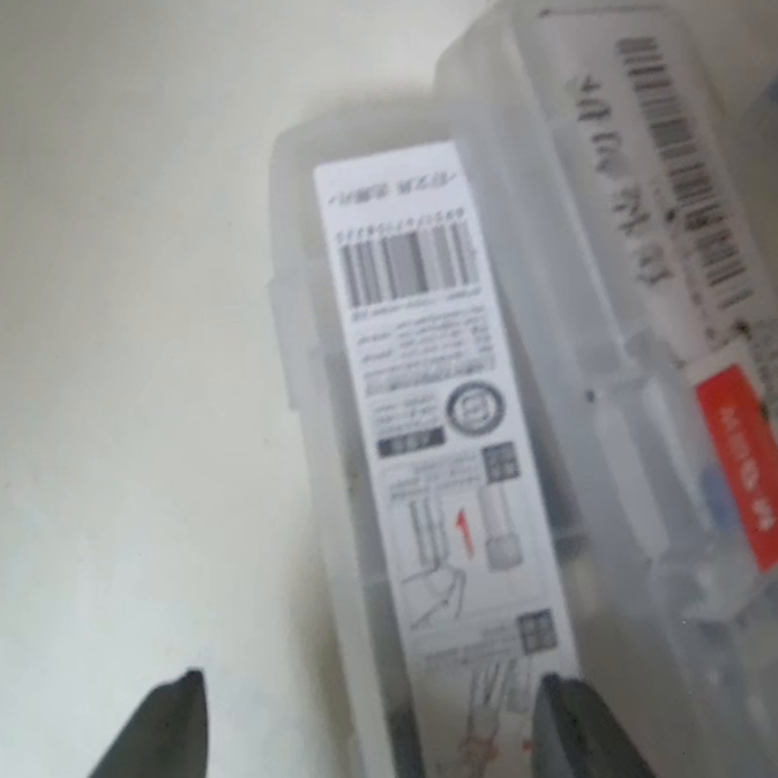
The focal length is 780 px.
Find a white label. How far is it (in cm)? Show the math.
Location: (454, 477)
Edges: (387, 555), (547, 524)
Size in pixels = sqrt((547 - 387)^2 + (555 - 524)^2) = 163 px
True size ≈ 2.4 cm
Distance from the camera = focal length * true size / size in pixels = 780 * 2.4 / 163 = 11.5 cm
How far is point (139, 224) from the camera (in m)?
0.13
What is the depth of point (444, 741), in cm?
11.0
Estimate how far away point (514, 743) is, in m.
0.11
